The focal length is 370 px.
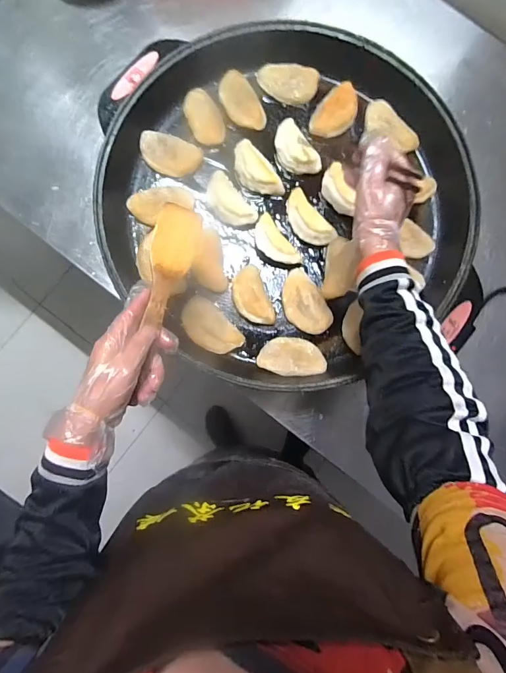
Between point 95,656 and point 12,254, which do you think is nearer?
point 95,656

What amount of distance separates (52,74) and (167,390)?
0.960 metres

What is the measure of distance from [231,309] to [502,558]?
424 millimetres

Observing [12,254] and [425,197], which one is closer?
[425,197]

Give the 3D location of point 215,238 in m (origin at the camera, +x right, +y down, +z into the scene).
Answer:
(-0.056, -0.148, 0.555)

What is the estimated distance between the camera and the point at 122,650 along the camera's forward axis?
224 mm

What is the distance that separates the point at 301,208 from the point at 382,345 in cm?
27.4

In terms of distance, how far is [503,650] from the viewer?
19.1cm

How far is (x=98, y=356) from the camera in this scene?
376 mm

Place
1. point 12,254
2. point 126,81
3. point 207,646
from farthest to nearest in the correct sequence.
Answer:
point 12,254 > point 126,81 > point 207,646

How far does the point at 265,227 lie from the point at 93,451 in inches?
15.48

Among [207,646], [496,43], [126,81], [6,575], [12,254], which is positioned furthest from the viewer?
[12,254]

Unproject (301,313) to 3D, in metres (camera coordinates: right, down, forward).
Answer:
(0.074, -0.036, 0.566)

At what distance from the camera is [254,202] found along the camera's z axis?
0.587 meters

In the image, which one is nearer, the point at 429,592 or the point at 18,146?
the point at 429,592

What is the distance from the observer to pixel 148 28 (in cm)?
68.0

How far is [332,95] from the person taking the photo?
0.581 m

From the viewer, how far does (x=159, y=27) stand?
68.6cm

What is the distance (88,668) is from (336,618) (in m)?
0.144

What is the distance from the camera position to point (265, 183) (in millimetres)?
575

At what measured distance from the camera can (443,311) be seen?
527 millimetres

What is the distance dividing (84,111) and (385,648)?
79.9 cm

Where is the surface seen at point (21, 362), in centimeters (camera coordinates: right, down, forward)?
(-86.2, 9.3, 139.5)
